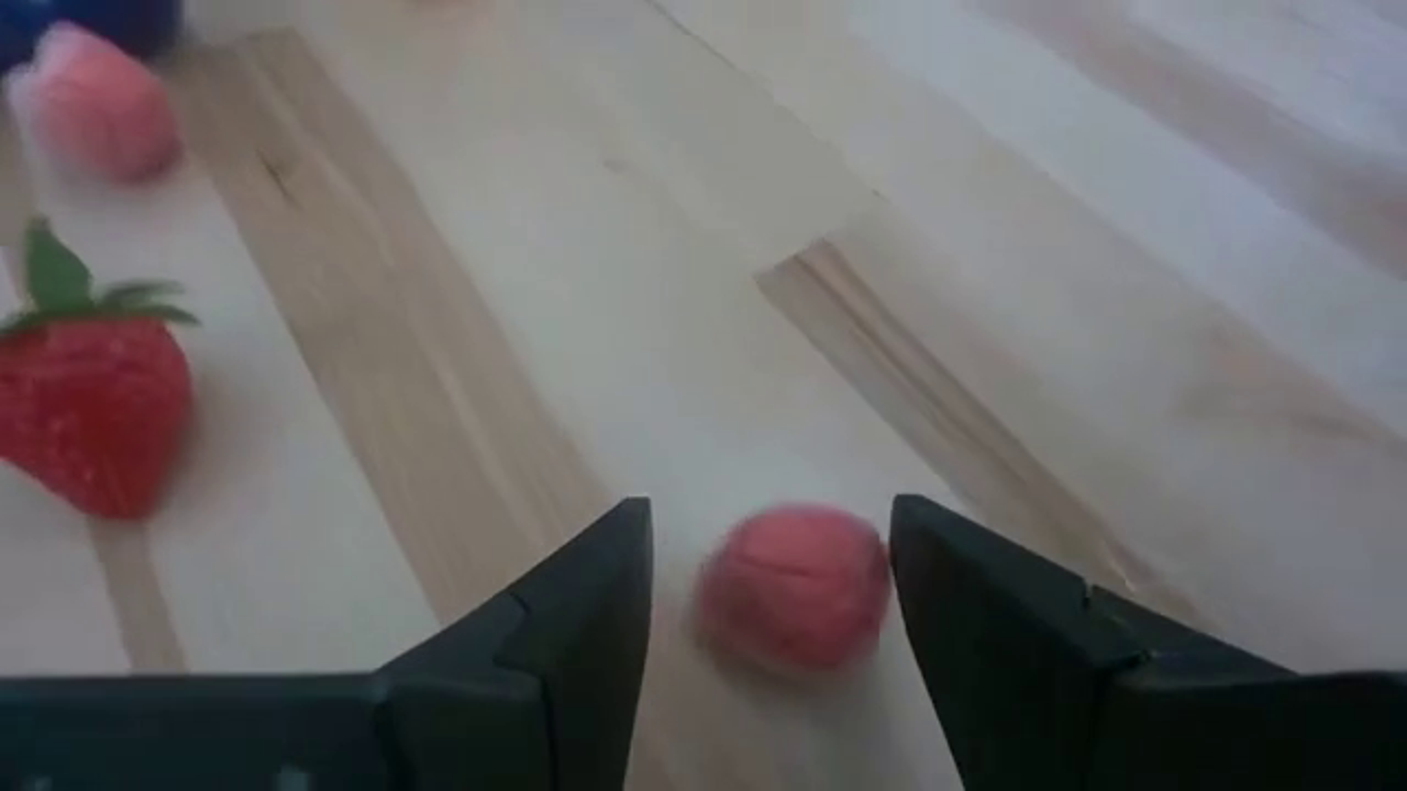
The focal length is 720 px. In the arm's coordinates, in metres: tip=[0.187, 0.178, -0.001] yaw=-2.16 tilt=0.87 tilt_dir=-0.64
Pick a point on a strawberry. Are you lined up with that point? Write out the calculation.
Strawberry: at (95, 372)
Spot straight below the gripper: (773, 529)
Gap right in the picture ≈ -0.110 m
Gap up in the picture ≈ 0.022 m
Picture right, in the arm's axes = (cos(yaw), sin(yaw)) = (cos(-2.16), sin(-2.16)) = (-0.556, -0.831)
Picture up, in the arm's axes = (-sin(yaw), cos(yaw)) = (0.831, -0.556)
Move = gap right × picture right + gap up × picture up = -0.110 × (-0.556, -0.831) + 0.022 × (0.831, -0.556) = (0.079, 0.079) m
Goal = tip + move = (0.187, 0.178) + (0.079, 0.079) = (0.266, 0.257) m
Distance to move = √(0.079² + 0.079²) = 0.112 m
Lined up (within 0.02 m)? 0.112 ≥ 0.02, so no
